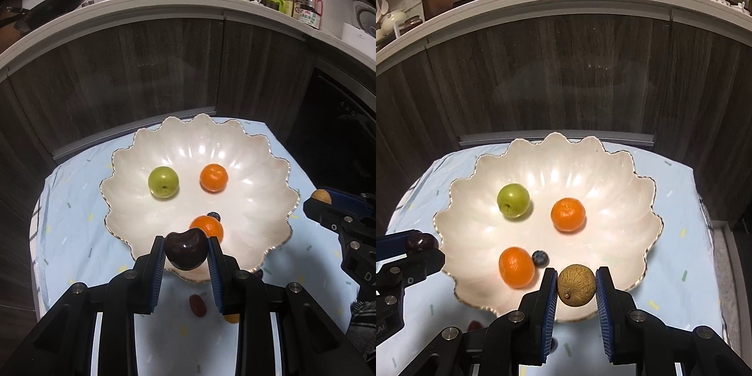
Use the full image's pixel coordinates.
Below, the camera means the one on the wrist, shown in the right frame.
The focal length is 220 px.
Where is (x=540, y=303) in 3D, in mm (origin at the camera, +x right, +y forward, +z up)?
(-10, 80, -45)

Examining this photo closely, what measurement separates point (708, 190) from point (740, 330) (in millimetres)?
525

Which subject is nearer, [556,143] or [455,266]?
[455,266]

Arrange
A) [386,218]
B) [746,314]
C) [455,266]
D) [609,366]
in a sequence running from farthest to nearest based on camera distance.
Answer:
[386,218]
[746,314]
[455,266]
[609,366]

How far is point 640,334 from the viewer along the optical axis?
59mm

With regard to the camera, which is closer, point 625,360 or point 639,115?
point 625,360

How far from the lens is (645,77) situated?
441 millimetres

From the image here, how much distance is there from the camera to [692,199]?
0.310 m

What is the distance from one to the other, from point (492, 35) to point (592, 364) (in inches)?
24.71

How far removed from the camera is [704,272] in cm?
22.9

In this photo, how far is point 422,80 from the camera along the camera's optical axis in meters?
0.500

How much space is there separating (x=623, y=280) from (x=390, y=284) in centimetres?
19.9

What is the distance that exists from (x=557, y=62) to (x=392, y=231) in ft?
1.612

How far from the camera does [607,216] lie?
1.011 ft

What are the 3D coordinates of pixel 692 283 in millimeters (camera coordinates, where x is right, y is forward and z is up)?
(160, 224, -114)

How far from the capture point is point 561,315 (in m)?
0.180

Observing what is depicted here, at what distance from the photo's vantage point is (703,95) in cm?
42.8
